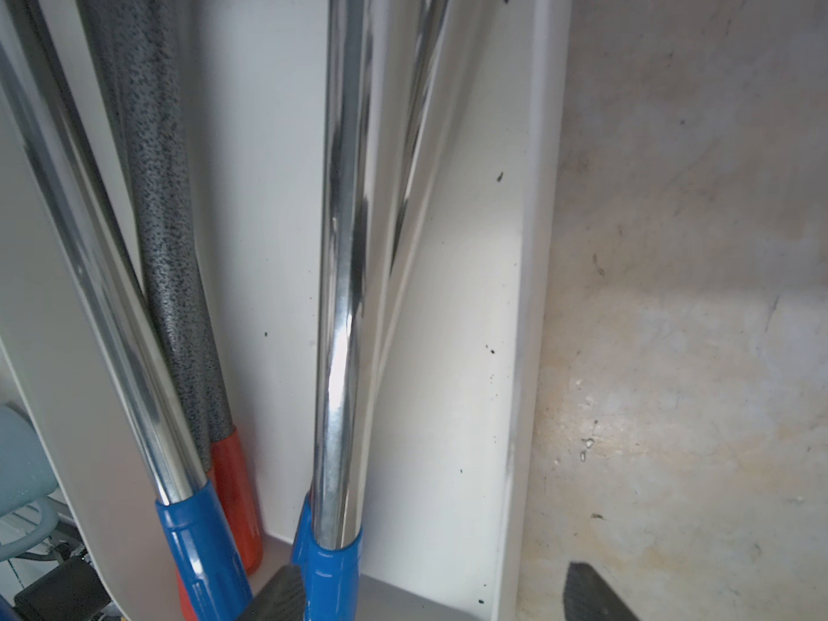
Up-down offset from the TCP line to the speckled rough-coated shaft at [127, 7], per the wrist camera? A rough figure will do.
126mm up
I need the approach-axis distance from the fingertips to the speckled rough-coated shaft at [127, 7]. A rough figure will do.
Approx. 114mm
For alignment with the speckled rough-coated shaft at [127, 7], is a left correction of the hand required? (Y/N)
Y
